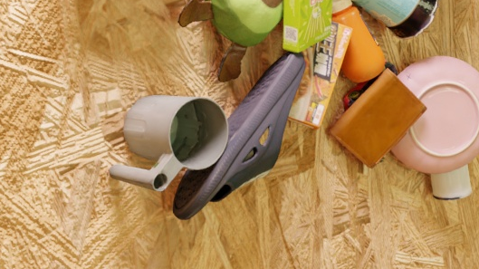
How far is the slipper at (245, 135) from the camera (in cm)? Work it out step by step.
Edges: (303, 55), (177, 217)
Physical size across the view ≈ 26.2 cm
Size in the image = √((303 - 177)² + (217 - 55)²) = 205 px
Focal length ≈ 830 px
Distance from the camera = focal length × physical size / size in the image = 830 × 26.2 / 205 = 106.1 cm
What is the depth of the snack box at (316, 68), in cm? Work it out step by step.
Edges: (335, 21), (302, 123)
Physical size across the view ≈ 15.1 cm
Size in the image = √((335 - 302)² + (123 - 21)²) = 107 px
Distance from the camera = focal length × physical size / size in the image = 830 × 15.1 / 107 = 117.1 cm
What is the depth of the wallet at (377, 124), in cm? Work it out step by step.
Edges: (408, 88), (347, 151)
Physical size across the view ≈ 13.2 cm
Size in the image = √((408 - 347)² + (151 - 88)²) = 88 px
Distance from the camera = focal length × physical size / size in the image = 830 × 13.2 / 88 = 124.5 cm
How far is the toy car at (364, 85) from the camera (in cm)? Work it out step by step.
Edges: (342, 102), (395, 65)
Physical size across the view ≈ 9.9 cm
Size in the image = √((395 - 342)² + (102 - 65)²) = 65 px
Distance from the camera = focal length × physical size / size in the image = 830 × 9.9 / 65 = 126.4 cm
